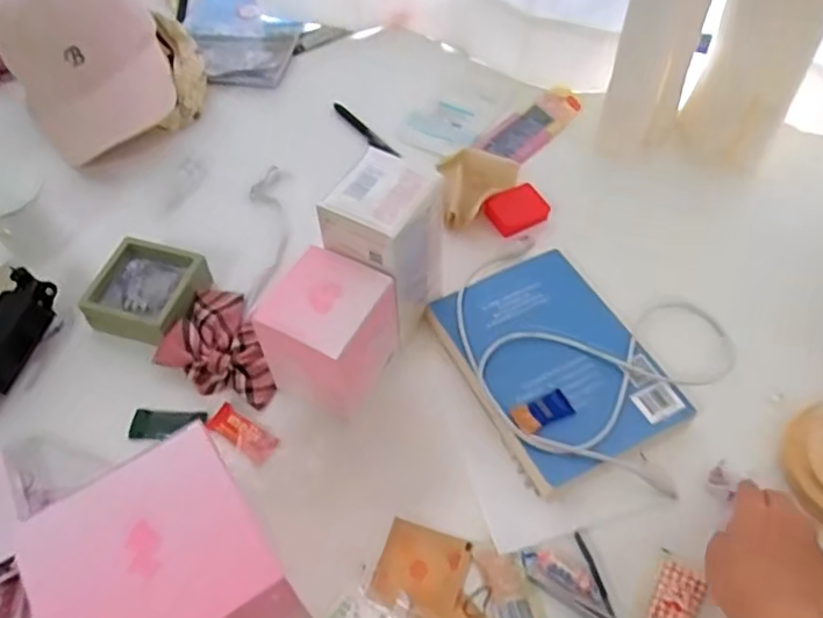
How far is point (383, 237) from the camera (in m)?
0.556
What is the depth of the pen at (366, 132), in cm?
81.5
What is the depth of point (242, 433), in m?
0.583
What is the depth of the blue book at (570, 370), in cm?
60.6
